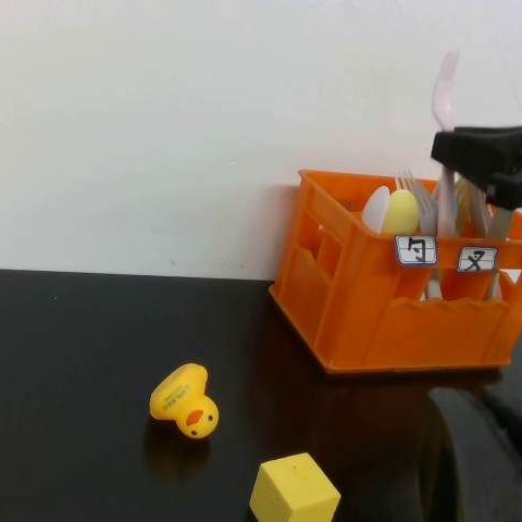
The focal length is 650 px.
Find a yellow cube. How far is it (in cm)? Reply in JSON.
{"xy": [293, 492], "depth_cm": 38.8}
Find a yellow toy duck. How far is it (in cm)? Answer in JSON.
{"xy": [179, 399], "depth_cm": 45.0}
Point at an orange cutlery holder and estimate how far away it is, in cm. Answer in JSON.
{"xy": [344, 288], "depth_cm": 53.5}
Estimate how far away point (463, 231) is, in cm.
59.2
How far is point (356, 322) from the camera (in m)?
0.543
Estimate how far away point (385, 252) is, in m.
0.509
